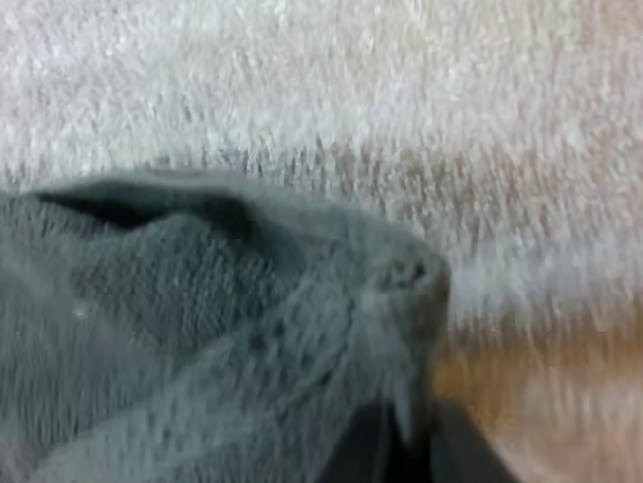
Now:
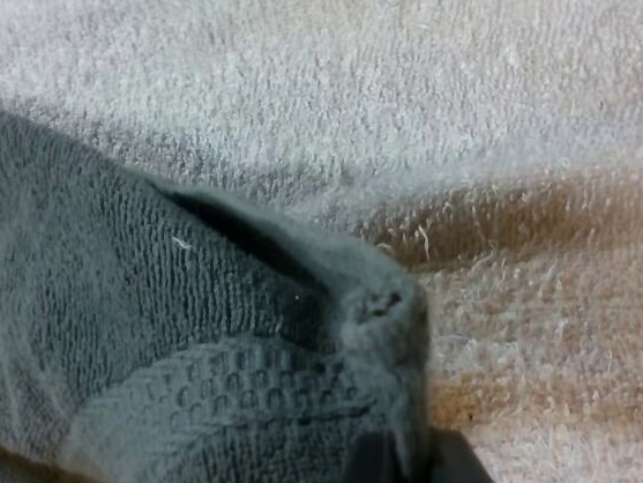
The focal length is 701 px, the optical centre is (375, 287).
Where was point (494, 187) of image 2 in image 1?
[556, 305]
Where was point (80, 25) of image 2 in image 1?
[31, 101]
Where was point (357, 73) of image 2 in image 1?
[370, 156]
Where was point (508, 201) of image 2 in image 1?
[576, 323]
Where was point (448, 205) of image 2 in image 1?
[495, 326]
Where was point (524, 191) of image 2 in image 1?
[597, 310]
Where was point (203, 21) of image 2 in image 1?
[178, 94]
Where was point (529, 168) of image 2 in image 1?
[602, 279]
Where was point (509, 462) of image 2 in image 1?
out of view
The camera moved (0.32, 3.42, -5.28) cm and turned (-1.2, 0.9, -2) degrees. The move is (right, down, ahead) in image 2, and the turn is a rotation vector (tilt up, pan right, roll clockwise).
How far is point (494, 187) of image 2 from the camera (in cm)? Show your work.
In image 1: (556, 305)
Lens distortion: small
With the camera's turn undone = (556, 305) rotated by (1.2, -0.9, 2) degrees = (544, 296)
Shift in y = 296 - 187 = 109 px
Pixels from centre = 296 - 287 = 9 px
Depth = (focal length · move down - pixels from centre · move ahead) / shift = (701 · 3.42 - 9 · (-5.28)) / 109 = (2397.42 - (-47.52)) / 109 = 2444.94 / 109 = 22.4 cm
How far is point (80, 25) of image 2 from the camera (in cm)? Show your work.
In image 1: (31, 101)
Lens distortion: small
With the camera's turn undone = (31, 101) rotated by (1.2, -0.9, 2) degrees = (22, 71)
Shift in x = 22 - 80 = -58 px
Pixels from centre = 22 - 375 = -353 px
Depth = (focal length · move right - pixels from centre · move ahead) / shift = (701 · 0.32 - (-353) · (-5.28)) / (-58) = (224.32 - 1863.84) / (-58) = -1639.52 / (-58) = 28.3 cm
